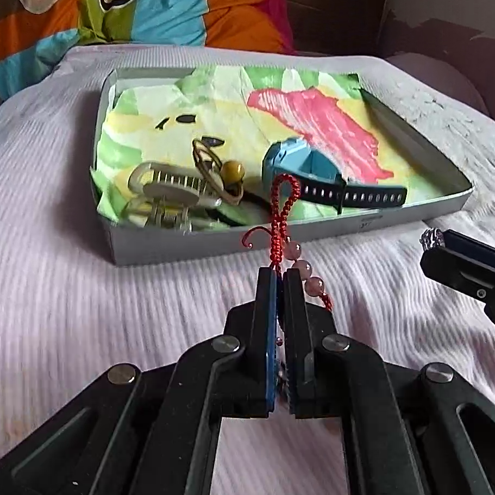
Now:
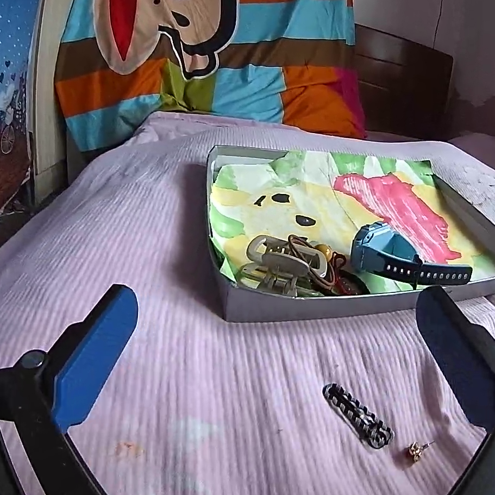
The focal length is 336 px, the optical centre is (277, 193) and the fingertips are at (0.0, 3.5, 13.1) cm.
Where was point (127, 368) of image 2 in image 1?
[5, 337]
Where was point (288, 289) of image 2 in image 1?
[179, 223]
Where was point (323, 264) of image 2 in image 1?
[220, 190]
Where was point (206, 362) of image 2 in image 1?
[90, 322]
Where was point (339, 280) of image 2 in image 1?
[247, 206]
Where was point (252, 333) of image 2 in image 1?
[145, 278]
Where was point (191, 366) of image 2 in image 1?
[73, 328]
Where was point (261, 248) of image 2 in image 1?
[145, 177]
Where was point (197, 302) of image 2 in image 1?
[82, 248]
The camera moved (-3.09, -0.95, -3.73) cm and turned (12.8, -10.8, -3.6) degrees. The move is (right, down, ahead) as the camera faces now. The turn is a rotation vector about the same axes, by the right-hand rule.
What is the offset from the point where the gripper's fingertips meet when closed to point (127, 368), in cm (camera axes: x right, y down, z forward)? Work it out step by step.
Match in image 1: (5, 337)
Lens distortion: too large to triangulate
Depth ≈ 14.9 cm
Right of the camera ≈ -8.0 cm
Down from the camera ≈ 9.3 cm
From the fingertips = (right, down, depth) - fingertips = (-8.0, 9.3, 14.9) - (0.0, 3.5, 13.1) = (-8.0, 5.8, 1.8) cm
Between the fingers? no
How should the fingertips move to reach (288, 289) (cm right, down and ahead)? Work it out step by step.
Match in image 1: (179, 223)
Lens distortion: small
Without the rotation = (179, 223) rotated by (-12.8, 10.8, 3.6) degrees = (238, 295)
Parallax in x = 238 - 288 = -50 px
Pixels from centre = 238 - 277 = -39 px
Depth = (focal length × move right - pixels from centre × move ahead) / parallax = (336 × (-3.09) - (-39) × (-3.73)) / (-50) = (-1038.24 - 145.47) / (-50) = -1183.71 / (-50) = 23.7 cm
Right of the camera ≈ 0.8 cm
Down from the camera ≈ 6.9 cm
From the fingertips = (right, down, depth) - fingertips = (0.8, 6.9, 23.7) - (0.0, 3.5, 13.1) = (0.8, 3.4, 10.6) cm
Between the fingers? no
